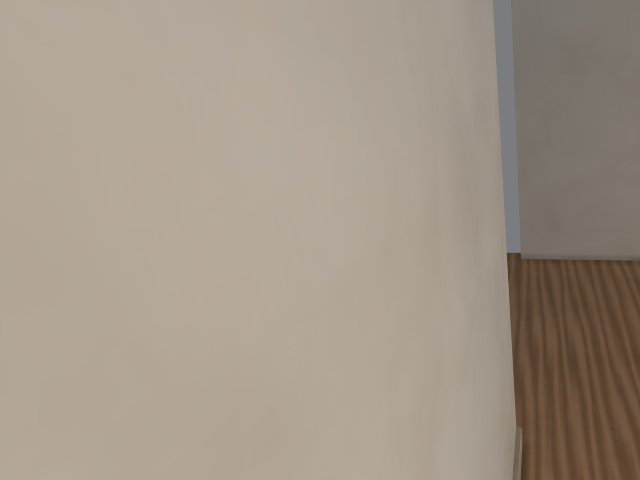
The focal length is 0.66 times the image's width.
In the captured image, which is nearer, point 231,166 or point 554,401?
point 231,166

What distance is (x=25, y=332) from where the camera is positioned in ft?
0.360

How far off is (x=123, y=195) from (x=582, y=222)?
2911mm

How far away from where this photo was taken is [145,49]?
0.469 ft

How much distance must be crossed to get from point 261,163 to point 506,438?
1.396 m

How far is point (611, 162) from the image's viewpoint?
2.333m

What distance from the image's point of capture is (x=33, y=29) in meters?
0.112

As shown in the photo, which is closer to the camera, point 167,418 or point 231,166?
point 167,418

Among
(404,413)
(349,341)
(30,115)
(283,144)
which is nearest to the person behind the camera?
(30,115)

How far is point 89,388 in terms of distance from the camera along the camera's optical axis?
125 millimetres

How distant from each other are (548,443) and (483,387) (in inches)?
43.07

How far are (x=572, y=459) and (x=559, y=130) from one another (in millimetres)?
1670

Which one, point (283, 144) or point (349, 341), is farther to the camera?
point (349, 341)

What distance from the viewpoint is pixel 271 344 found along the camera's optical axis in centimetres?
20.6

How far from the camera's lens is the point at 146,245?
0.469ft

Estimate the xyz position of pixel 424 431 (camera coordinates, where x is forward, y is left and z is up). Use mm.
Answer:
(455, -112, -205)

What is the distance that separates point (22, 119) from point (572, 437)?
80.11 inches

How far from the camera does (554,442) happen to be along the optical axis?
5.425 ft

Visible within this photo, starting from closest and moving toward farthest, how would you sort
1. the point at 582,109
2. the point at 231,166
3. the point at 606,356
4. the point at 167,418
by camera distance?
the point at 167,418 → the point at 231,166 → the point at 606,356 → the point at 582,109

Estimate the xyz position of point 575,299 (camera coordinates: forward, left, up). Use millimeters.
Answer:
(2345, -1406, -327)

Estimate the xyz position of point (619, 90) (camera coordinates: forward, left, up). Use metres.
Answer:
(2.166, -1.523, 0.760)

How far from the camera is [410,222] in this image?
1.357ft

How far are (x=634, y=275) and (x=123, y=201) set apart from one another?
293.1 cm
